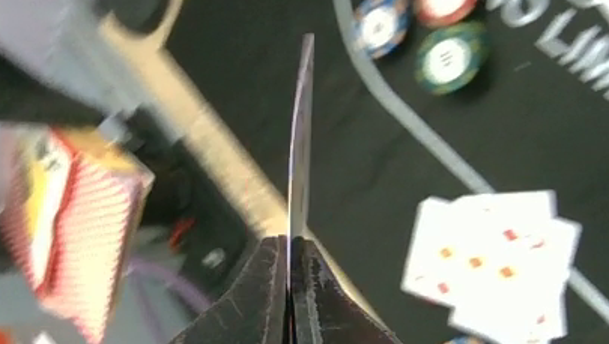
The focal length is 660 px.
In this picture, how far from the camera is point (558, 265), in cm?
38.7
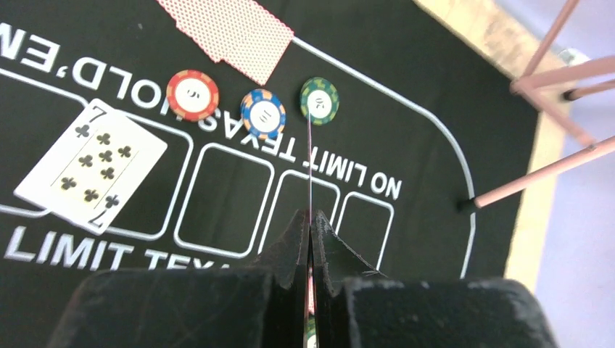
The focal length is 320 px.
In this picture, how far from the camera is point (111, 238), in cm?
25.0
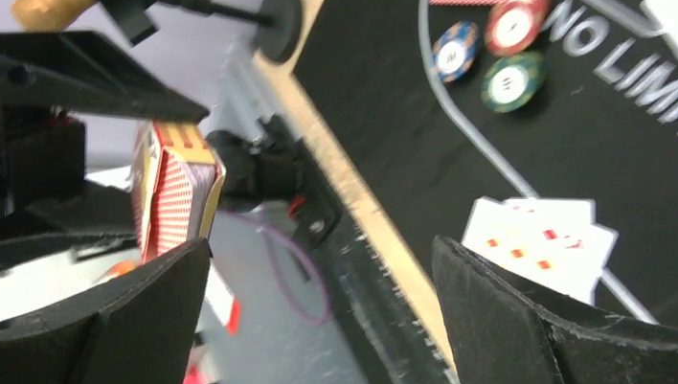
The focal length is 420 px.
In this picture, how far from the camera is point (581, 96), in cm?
29.6
